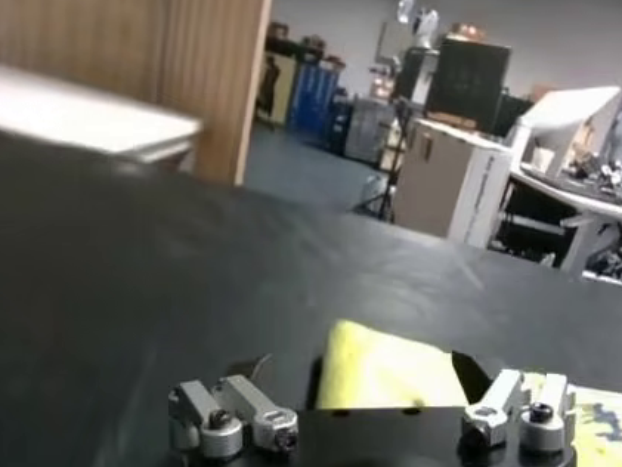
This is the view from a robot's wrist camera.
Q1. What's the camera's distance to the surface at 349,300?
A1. 0.38 metres

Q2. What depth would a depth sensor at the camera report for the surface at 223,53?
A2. 1.13 metres

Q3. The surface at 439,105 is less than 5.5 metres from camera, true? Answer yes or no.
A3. yes

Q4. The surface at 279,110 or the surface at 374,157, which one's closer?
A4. the surface at 374,157

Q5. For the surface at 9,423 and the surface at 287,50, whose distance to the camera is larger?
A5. the surface at 287,50

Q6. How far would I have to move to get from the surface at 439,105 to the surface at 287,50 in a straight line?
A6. 5.38 metres

